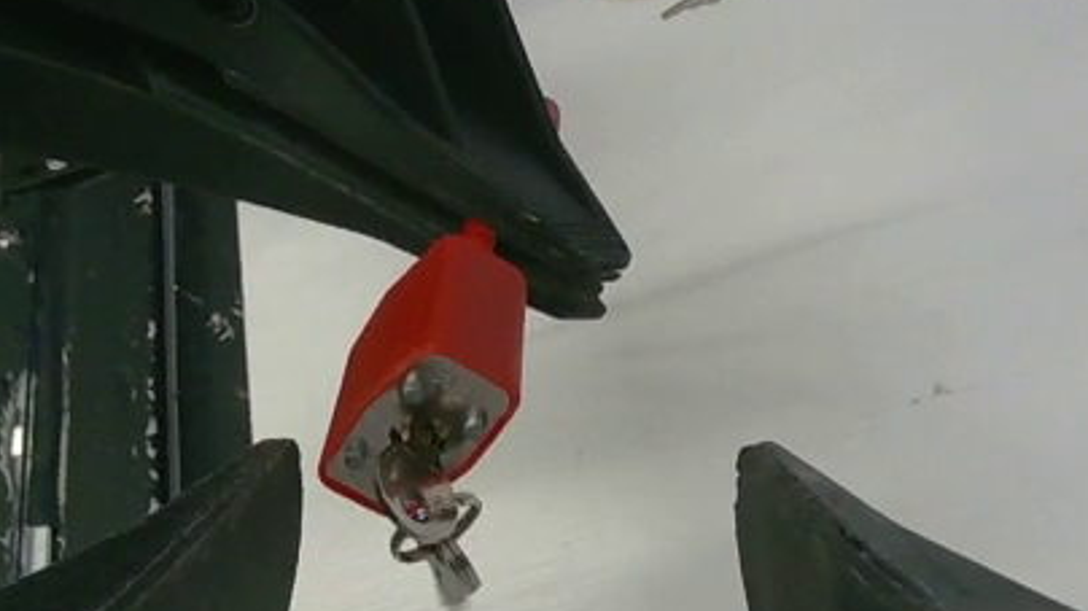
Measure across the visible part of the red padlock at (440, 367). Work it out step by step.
Physical size ≈ 4.5 cm
Edge pixels: (357, 501), (507, 262)
Size in the image = √((507 − 357)² + (501 − 262)²) = 282 px
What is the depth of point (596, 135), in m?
0.478
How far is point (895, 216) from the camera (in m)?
0.424
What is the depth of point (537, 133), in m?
0.205
